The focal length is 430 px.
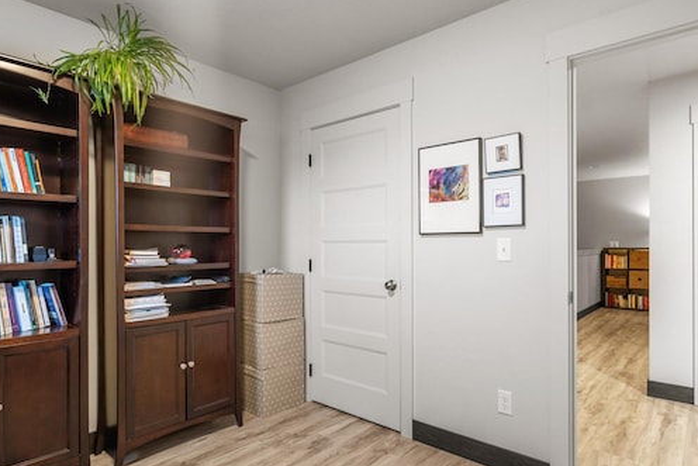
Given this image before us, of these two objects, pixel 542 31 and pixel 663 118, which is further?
pixel 663 118

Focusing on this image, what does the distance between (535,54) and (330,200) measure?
169cm

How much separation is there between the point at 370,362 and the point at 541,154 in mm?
1749

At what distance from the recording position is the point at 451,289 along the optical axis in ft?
8.26

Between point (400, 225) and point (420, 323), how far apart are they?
63 centimetres

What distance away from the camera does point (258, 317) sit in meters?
3.08

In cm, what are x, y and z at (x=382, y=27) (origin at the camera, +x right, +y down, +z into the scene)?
(20, -124, 260)

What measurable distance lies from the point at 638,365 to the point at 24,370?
4.93 m

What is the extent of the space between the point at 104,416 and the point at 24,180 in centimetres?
140

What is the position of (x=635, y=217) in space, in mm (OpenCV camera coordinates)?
(5590, -298, 8225)

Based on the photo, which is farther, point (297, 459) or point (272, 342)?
point (272, 342)

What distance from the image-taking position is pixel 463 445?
2.43m

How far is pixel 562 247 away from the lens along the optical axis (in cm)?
207

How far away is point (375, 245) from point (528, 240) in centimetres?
108

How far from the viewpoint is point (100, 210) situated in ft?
8.37

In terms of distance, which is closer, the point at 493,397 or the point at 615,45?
the point at 615,45

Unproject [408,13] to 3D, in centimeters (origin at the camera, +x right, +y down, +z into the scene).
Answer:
(34, -124, 244)

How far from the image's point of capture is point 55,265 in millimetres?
2157

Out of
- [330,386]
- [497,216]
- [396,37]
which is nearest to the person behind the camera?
[497,216]

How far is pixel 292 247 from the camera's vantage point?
3536 millimetres

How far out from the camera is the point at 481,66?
2405 millimetres

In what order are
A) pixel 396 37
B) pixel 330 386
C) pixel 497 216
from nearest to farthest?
pixel 497 216, pixel 396 37, pixel 330 386

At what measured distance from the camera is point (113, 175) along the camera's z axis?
2.43m
